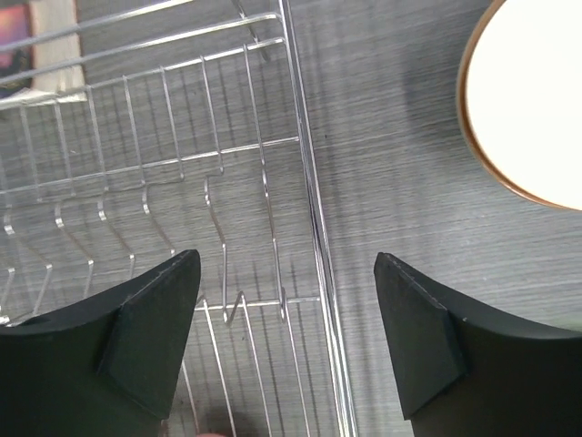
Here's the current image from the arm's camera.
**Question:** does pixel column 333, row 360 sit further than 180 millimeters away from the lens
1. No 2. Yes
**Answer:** 2. Yes

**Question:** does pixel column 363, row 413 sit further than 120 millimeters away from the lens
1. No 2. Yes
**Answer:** 2. Yes

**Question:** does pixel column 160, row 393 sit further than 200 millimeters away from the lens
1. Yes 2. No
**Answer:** 2. No

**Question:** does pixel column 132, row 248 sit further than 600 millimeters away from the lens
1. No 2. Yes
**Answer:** 1. No

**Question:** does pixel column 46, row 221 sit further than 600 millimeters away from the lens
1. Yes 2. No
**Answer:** 2. No

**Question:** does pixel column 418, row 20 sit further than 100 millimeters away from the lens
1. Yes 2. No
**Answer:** 1. Yes

